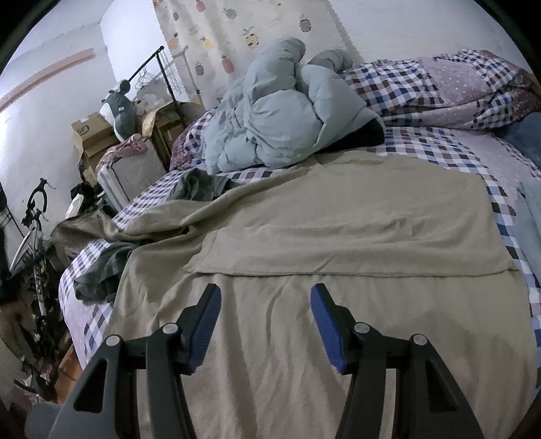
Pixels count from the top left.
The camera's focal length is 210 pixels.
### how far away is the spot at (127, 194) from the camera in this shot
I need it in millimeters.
About 1071 millimeters.

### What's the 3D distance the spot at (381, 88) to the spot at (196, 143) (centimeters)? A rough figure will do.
About 79 centimeters.

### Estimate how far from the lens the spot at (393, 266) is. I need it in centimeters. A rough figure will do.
About 18 centimeters.

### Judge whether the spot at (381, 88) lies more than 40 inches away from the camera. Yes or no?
No.

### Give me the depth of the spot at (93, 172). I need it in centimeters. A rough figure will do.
About 112 centimeters.

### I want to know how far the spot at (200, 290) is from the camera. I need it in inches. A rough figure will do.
About 9 inches.

